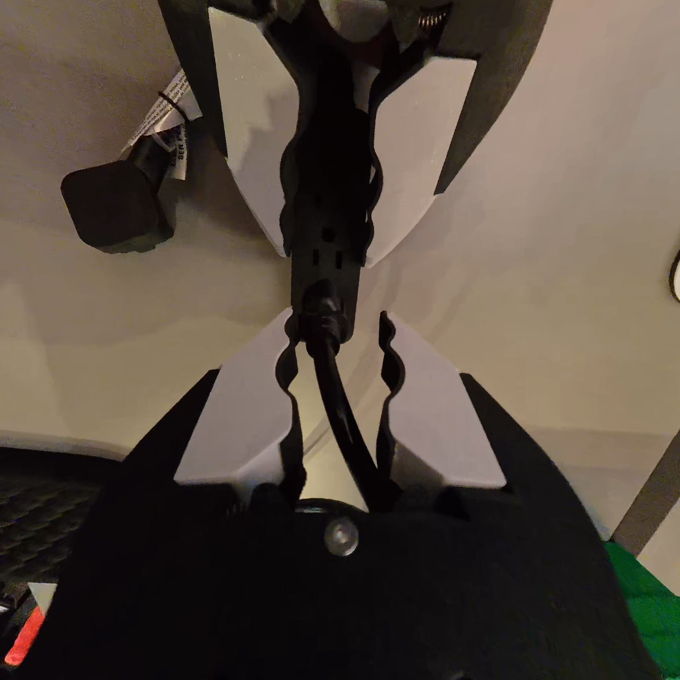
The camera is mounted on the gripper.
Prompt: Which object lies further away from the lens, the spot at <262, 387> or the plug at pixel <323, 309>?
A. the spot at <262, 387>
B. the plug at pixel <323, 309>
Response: B.

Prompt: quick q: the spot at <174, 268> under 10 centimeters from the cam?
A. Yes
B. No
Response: B.

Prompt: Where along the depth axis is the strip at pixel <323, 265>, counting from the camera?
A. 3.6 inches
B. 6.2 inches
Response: B.

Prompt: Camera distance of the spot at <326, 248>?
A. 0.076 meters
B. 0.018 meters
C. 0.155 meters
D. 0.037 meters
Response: C.

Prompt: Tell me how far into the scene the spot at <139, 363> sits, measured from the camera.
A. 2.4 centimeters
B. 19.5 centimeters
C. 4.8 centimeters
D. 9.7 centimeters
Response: B.

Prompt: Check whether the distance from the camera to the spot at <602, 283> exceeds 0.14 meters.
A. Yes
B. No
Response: A.

